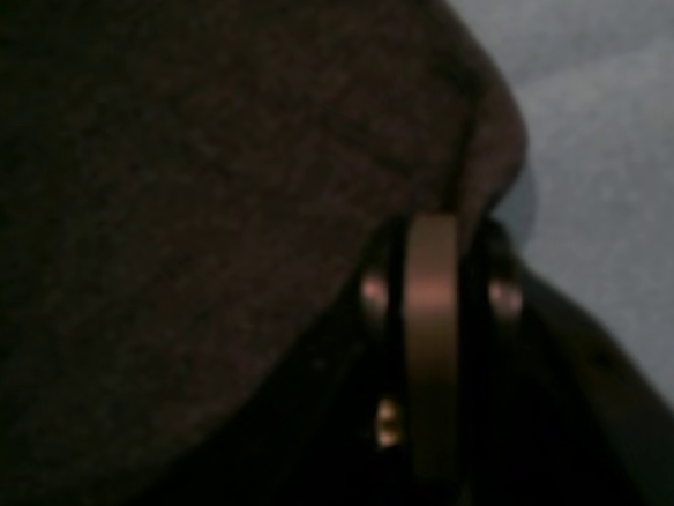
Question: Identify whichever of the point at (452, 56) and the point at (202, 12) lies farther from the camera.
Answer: the point at (202, 12)

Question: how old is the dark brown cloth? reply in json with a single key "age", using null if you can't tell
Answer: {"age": null}

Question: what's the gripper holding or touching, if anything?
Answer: looks like dark brown fabric

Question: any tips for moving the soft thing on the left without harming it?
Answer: pinch an edge and lift gently

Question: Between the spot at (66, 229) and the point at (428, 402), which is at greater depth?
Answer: the spot at (66, 229)

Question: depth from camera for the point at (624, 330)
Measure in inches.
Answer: approx. 4.1 inches

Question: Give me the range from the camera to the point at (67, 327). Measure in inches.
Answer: approx. 5.6 inches

